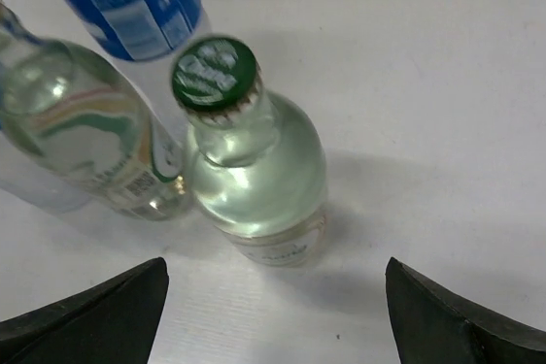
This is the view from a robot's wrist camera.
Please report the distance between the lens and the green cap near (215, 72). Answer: approximately 0.111 metres
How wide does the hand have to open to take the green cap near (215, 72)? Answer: approximately 0.026 metres
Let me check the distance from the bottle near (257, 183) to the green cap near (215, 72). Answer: approximately 0.048 metres
